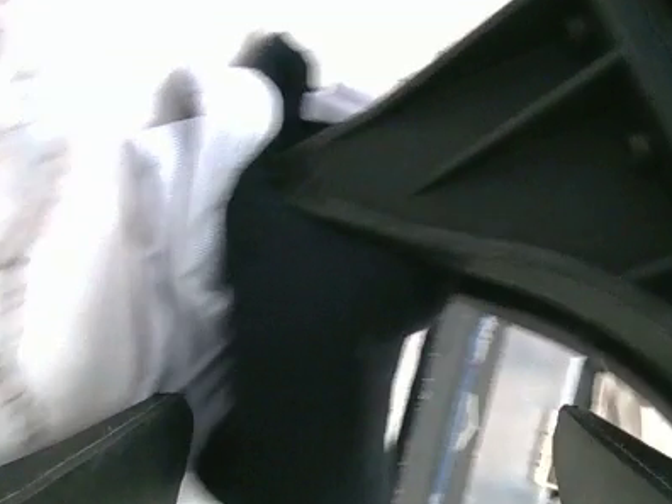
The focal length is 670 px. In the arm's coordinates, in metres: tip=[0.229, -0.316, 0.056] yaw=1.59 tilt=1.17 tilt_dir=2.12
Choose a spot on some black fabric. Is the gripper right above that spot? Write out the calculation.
Black fabric: at (330, 304)
Going straight down, the gripper lands at: (352, 422)
Gap right in the image ≈ -0.001 m
Gap up in the image ≈ 0.028 m
Image right, in the arm's axes = (cos(yaw), sin(yaw)) = (cos(1.59), sin(1.59)) = (-0.019, 1.000)
Image up, in the arm's axes = (-sin(yaw), cos(yaw)) = (-1.000, -0.019)
Move = gap right × image right + gap up × image up = -0.001 × (-0.019, 1.000) + 0.028 × (-1.000, -0.019) = (-0.028, -0.002) m
Target = tip + move = (0.229, -0.316) + (-0.028, -0.002) = (0.201, -0.318) m
Distance to move = √((-0.028)² + (-0.002)²) = 0.028 m
Lined up (within 0.02 m)? 0.028 ≥ 0.02, so no
